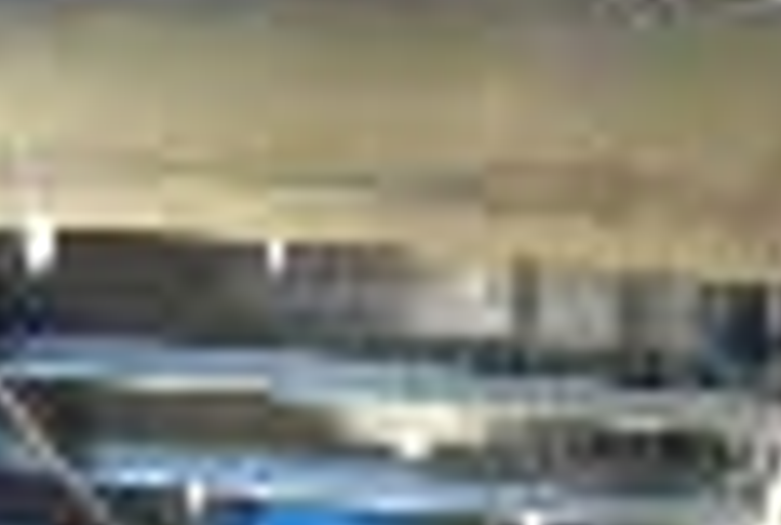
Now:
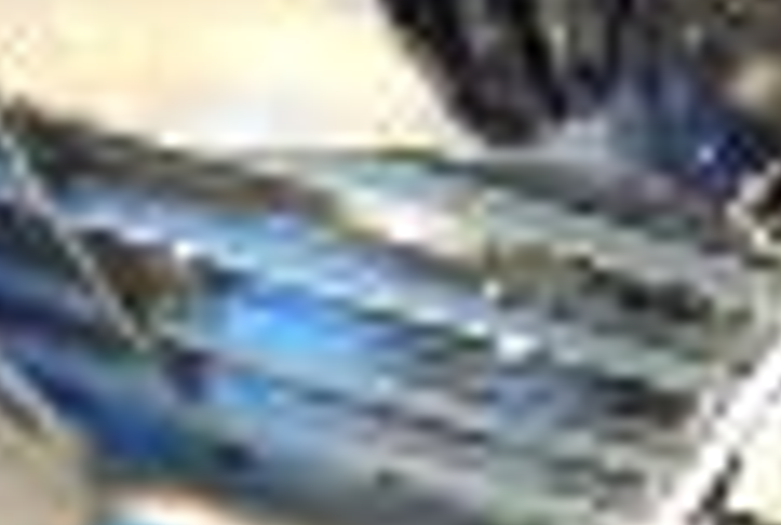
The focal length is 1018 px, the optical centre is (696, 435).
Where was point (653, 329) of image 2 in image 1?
[663, 480]
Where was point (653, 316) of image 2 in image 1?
[660, 467]
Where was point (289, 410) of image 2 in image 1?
out of view
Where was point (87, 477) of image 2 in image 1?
out of view
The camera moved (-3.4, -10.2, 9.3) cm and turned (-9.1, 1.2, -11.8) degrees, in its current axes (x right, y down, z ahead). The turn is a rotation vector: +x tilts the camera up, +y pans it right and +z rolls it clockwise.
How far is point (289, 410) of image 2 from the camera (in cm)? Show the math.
In image 1: out of view, so can't triangulate
Estimated depth ≈ 568.1 cm
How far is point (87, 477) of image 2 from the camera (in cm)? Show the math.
In image 1: out of view, so can't triangulate
Estimated depth ≈ 628.5 cm
